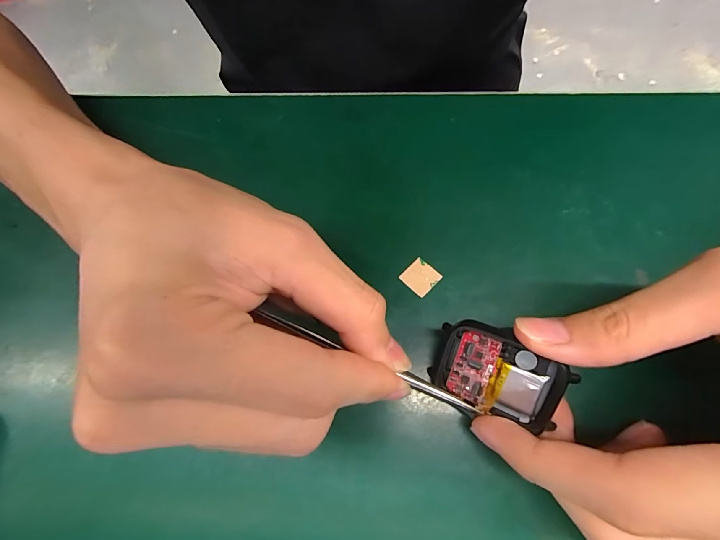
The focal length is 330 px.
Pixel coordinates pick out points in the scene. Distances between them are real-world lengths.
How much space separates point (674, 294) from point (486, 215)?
83mm

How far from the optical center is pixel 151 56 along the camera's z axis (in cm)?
123.0

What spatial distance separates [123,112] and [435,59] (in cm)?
25.6

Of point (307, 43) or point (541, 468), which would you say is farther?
point (307, 43)

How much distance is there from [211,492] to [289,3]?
13.19 inches

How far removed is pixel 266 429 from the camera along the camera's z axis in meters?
0.096

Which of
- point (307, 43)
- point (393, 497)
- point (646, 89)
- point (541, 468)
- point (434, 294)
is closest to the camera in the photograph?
point (541, 468)

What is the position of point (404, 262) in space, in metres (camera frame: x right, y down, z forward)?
(0.022, -0.004, 0.168)

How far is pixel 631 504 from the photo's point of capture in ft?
0.281

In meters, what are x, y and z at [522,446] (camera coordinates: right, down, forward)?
(0.054, 0.059, 0.112)

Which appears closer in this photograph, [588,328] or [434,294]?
[588,328]

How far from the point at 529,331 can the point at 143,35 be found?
165.4cm

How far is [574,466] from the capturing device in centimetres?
9.8

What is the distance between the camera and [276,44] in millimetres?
292

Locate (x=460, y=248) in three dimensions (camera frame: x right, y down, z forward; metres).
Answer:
(0.050, -0.011, 0.167)

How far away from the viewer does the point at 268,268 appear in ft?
0.362

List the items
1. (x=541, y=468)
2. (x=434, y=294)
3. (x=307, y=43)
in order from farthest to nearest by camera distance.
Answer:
(x=307, y=43) > (x=434, y=294) > (x=541, y=468)

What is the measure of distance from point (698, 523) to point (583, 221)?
12.8 centimetres

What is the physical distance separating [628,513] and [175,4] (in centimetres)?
173.0

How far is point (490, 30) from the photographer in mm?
282

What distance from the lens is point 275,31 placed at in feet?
0.930

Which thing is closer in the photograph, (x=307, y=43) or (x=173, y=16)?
(x=307, y=43)

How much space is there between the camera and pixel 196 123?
0.204 m
